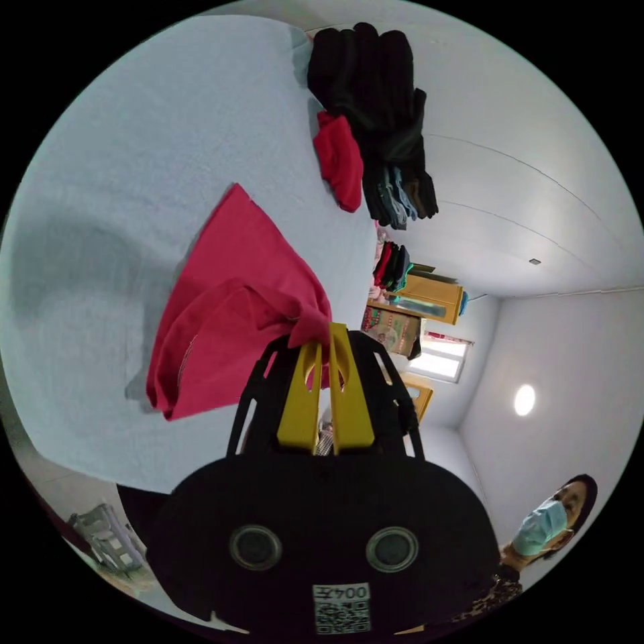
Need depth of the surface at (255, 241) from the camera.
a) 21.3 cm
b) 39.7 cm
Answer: a
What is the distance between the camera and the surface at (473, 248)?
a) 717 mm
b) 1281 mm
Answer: b
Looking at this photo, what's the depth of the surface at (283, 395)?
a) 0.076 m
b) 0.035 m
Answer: a
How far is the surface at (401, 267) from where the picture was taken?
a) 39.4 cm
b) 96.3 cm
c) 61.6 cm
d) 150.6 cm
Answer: d
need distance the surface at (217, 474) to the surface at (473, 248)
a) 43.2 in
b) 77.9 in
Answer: b
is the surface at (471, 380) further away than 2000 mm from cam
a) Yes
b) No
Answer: a
